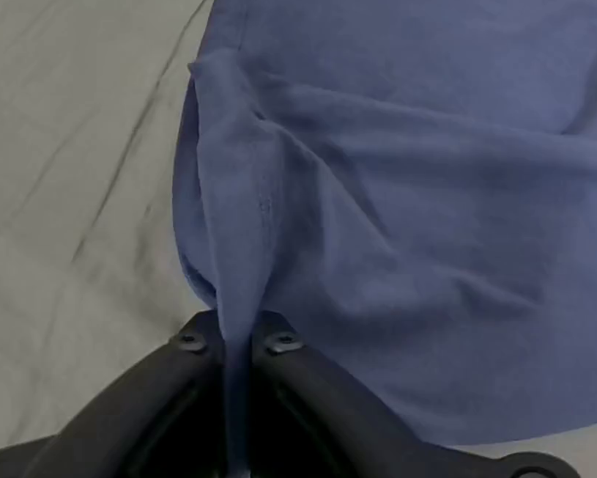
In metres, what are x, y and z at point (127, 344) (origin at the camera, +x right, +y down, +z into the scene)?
(-0.057, 0.039, 0.134)

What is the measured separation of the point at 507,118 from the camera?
19.1cm

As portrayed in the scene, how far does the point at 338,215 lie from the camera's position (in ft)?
0.502

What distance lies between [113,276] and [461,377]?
0.133 metres

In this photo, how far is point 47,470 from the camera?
0.051 m

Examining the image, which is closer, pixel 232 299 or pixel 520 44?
pixel 232 299

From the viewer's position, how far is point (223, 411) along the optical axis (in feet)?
0.308

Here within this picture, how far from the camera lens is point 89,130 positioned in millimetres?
155

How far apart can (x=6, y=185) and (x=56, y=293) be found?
0.173ft

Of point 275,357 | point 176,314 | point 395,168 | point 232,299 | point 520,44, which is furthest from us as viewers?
point 520,44

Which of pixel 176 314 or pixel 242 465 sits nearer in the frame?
pixel 242 465

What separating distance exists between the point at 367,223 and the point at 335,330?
41mm

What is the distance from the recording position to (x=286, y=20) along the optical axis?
19.0cm

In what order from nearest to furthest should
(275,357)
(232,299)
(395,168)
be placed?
(275,357) → (232,299) → (395,168)

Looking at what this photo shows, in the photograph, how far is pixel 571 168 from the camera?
173 millimetres

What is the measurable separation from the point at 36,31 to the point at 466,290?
0.236 metres

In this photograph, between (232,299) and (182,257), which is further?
(182,257)

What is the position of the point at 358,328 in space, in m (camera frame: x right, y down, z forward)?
(0.021, 0.032, 0.145)

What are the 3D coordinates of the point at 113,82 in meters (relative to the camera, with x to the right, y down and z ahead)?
(-0.083, -0.068, 0.164)

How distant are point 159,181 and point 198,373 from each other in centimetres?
9.2

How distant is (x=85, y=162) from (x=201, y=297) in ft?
0.238

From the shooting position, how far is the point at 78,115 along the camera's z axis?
0.511 feet

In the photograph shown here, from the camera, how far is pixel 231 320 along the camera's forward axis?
107 mm
